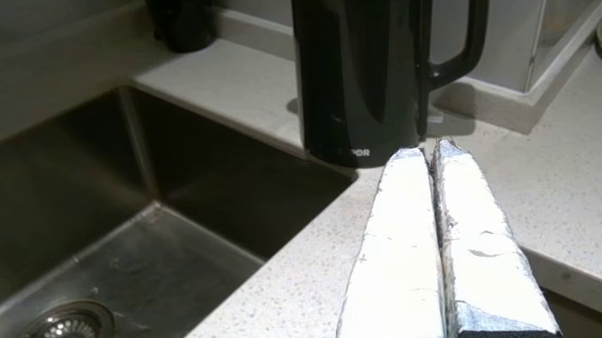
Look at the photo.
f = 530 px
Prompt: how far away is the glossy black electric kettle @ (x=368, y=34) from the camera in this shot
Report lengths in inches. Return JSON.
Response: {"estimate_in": 18.3}

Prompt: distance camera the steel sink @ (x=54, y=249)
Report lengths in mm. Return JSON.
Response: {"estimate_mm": 751}

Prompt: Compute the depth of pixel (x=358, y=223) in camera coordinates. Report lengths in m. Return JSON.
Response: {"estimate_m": 0.490}

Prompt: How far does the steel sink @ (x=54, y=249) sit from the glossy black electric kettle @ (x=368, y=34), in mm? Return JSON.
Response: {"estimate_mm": 529}

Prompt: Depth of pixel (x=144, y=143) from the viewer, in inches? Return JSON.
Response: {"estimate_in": 30.8}

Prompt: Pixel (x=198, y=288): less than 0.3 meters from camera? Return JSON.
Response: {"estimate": false}

